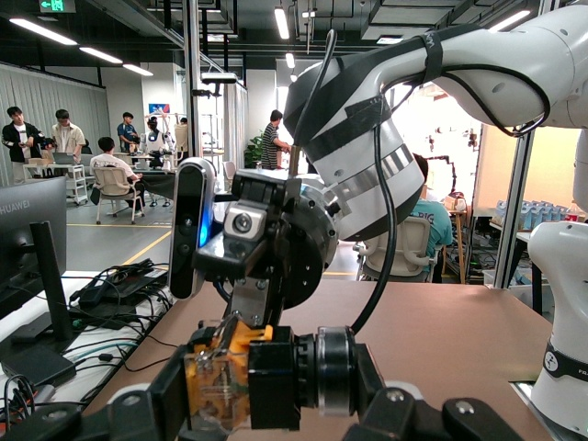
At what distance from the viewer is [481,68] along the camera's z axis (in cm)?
36.8

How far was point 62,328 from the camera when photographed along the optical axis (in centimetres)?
92.2

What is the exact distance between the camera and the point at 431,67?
36.3cm

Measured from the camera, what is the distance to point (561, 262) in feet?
2.234

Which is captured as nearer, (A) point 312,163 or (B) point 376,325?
(A) point 312,163

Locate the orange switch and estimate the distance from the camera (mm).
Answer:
(220, 386), 133 mm

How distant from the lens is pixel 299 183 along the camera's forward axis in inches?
12.02

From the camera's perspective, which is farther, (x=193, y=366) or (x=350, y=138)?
(x=350, y=138)

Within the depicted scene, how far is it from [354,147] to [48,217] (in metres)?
0.990

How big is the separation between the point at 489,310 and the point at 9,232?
1.410 meters

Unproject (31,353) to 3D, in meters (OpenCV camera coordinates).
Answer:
(-0.637, 0.309, 0.848)

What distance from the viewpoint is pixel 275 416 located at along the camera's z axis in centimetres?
13.4

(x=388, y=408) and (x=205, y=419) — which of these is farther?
(x=205, y=419)

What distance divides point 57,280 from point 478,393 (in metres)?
1.057

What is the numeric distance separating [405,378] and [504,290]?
2.522 feet

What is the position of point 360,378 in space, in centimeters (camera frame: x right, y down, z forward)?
(2.3, 5.6, 12.8)

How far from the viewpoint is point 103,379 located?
31.62 inches

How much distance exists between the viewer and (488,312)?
3.903ft
